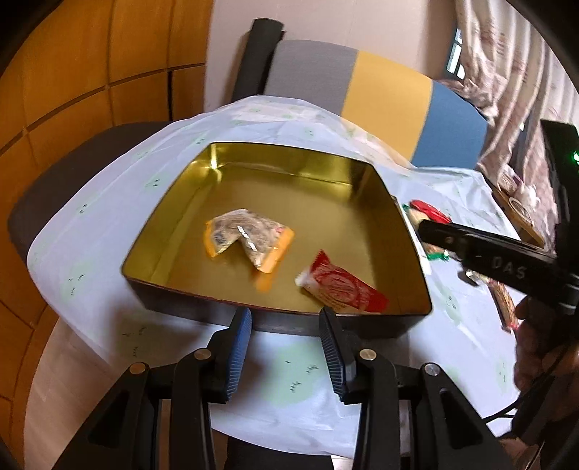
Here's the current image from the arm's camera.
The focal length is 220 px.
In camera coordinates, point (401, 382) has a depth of 64 millimetres.
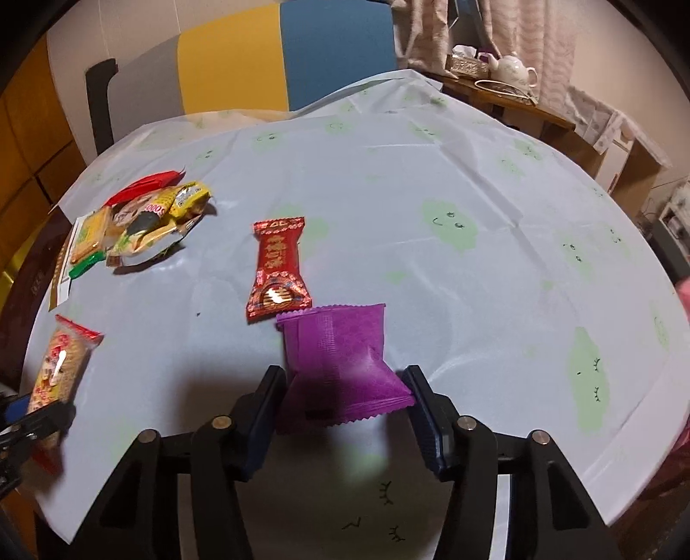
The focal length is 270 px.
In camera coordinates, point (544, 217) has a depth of 196 millimetres.
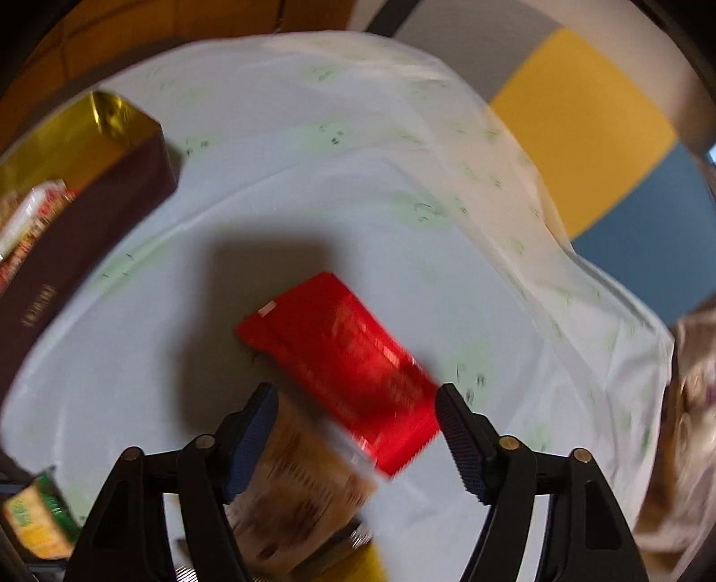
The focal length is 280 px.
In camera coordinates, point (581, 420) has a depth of 183 millimetres.
